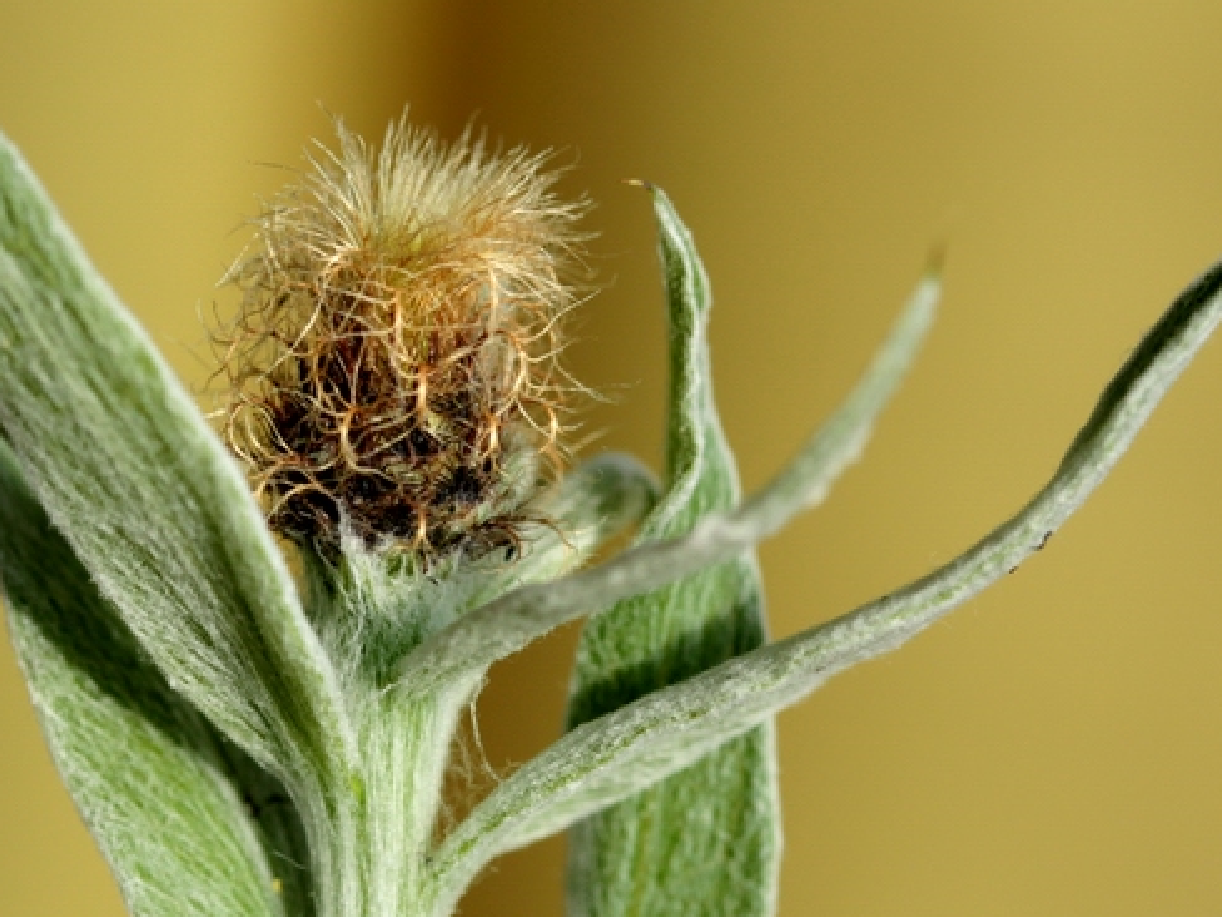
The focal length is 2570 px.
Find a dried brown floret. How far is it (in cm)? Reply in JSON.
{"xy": [401, 344], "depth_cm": 10.2}
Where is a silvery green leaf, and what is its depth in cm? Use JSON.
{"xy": [141, 747], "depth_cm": 10.1}
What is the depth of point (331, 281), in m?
0.103
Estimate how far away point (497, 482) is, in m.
0.103
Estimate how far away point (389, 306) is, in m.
0.102
